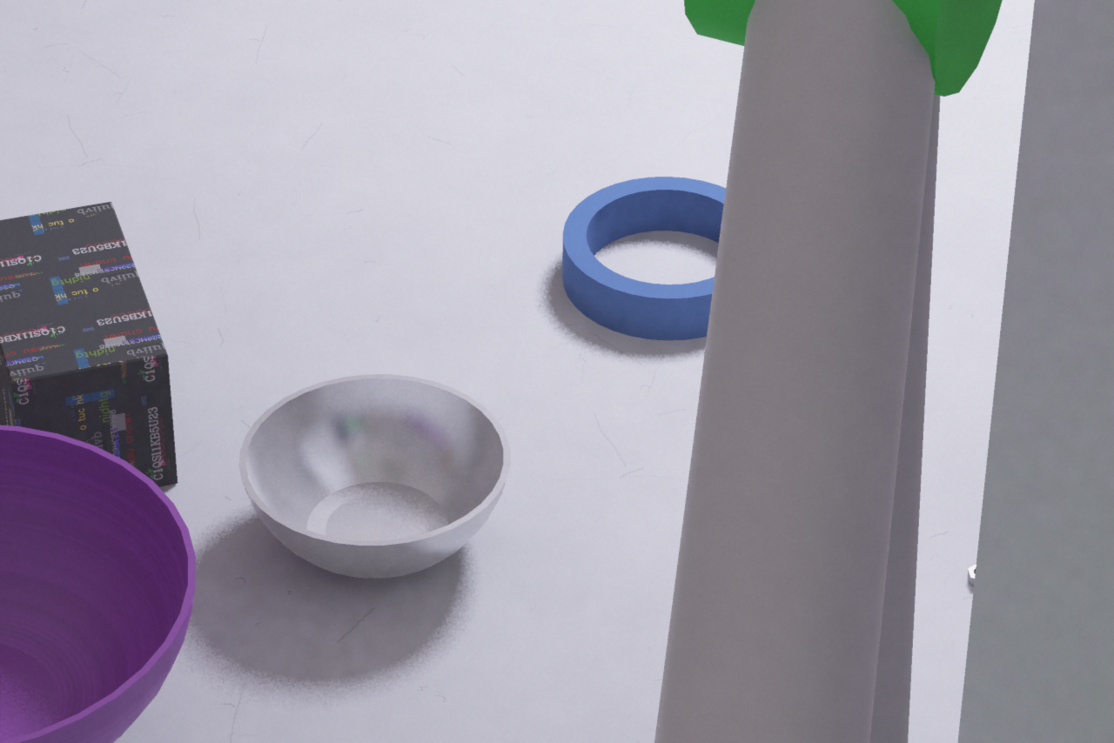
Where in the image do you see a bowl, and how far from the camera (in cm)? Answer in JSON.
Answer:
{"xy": [375, 472], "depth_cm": 154.4}

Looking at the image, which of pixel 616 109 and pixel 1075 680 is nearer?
pixel 1075 680

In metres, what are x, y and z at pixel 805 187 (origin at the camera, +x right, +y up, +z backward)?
(0.058, 0.043, -0.826)

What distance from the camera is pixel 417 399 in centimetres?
154.0

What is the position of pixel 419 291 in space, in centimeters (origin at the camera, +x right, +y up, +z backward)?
(-6.4, 3.7, -166.1)

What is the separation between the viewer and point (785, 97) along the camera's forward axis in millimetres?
841

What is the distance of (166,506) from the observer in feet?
4.682

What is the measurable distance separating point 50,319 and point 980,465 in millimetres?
410

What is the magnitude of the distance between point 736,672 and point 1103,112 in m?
0.393

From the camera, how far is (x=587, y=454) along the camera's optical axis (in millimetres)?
1567

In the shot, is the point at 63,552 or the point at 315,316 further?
the point at 315,316

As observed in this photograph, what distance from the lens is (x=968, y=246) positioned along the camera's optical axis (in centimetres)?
169.3

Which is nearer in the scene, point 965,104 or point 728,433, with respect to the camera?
point 728,433

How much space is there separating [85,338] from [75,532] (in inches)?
3.62

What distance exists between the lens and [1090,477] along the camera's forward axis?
118.8cm

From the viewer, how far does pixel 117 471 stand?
1450mm

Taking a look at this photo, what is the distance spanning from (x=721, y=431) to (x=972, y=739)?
52.3 cm

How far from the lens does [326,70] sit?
1810 millimetres
